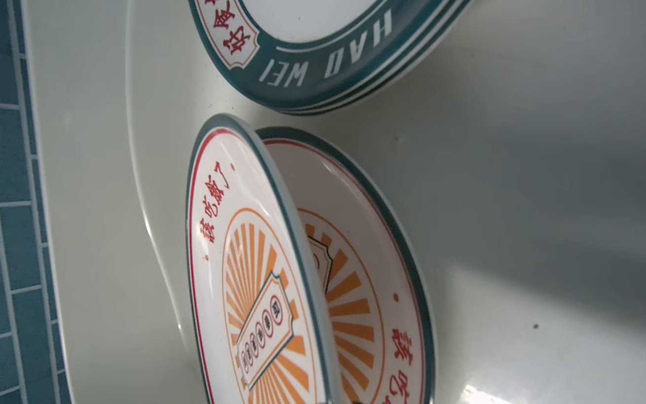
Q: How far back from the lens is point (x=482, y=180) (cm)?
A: ~11.4 cm
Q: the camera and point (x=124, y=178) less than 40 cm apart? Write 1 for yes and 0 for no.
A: 1
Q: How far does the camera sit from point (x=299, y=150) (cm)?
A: ~14.9 cm
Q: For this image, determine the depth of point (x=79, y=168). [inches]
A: ~7.8 in
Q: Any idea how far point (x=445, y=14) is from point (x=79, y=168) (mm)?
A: ~203 mm
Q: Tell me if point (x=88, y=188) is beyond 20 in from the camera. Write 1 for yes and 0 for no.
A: 0
